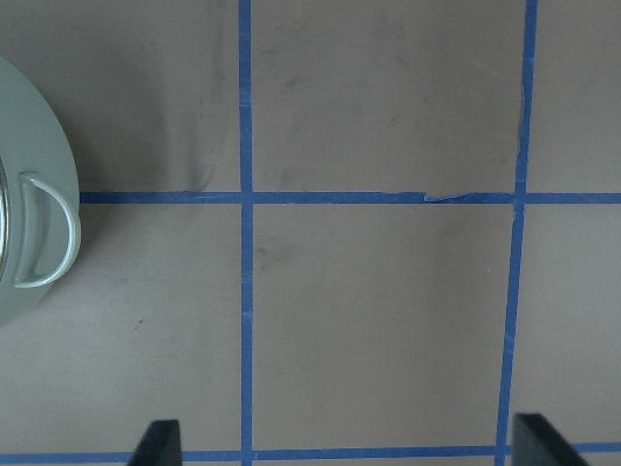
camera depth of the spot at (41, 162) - 366 mm.
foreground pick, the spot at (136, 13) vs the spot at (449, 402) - The spot at (136, 13).
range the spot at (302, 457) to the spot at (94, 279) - 248 mm.
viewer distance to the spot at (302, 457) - 502 mm.
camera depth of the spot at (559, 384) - 504 mm.
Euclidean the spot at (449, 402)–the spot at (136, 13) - 432 mm.
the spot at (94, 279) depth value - 464 mm.
